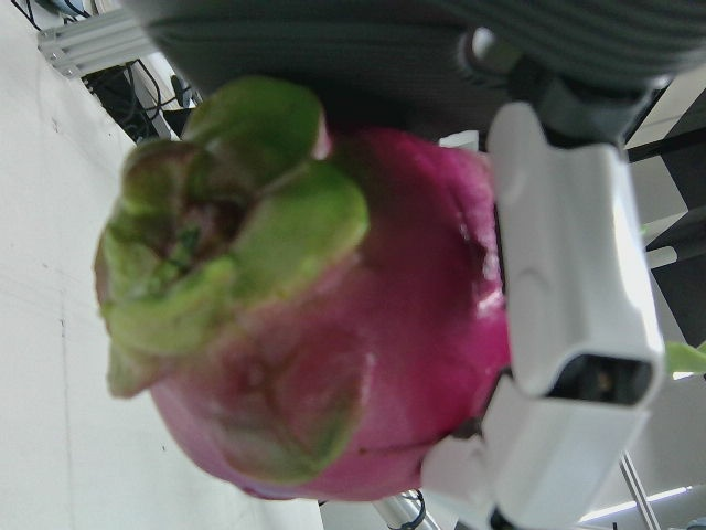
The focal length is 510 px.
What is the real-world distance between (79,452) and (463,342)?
0.555 metres

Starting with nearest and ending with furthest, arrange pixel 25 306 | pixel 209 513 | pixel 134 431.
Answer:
1. pixel 25 306
2. pixel 134 431
3. pixel 209 513

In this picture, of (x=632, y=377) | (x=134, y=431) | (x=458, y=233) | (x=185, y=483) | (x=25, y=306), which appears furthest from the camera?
(x=185, y=483)

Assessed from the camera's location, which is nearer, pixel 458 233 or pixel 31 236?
pixel 458 233

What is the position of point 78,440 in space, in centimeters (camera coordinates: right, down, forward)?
(-28.5, 18.3, 52.6)

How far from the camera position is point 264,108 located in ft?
0.291

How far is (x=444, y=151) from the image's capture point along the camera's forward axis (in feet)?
0.337

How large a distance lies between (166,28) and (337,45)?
28 millimetres

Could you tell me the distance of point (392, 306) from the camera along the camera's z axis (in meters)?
0.088

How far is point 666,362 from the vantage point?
23.0 centimetres

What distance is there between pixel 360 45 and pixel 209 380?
0.060m

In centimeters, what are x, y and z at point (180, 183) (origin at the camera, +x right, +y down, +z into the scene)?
(-3.0, -1.3, 8.6)

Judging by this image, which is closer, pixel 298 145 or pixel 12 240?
pixel 298 145

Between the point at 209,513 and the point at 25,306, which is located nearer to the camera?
the point at 25,306

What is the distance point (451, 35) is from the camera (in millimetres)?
78

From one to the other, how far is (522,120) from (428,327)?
0.038m

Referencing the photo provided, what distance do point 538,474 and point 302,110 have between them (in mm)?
69

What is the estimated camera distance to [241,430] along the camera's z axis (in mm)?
85

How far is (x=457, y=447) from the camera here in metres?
0.092

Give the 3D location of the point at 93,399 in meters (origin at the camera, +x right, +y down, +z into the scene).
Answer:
(-0.294, 0.153, 0.571)

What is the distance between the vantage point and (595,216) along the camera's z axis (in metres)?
0.074

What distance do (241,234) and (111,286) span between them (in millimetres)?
25

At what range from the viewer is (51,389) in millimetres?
508
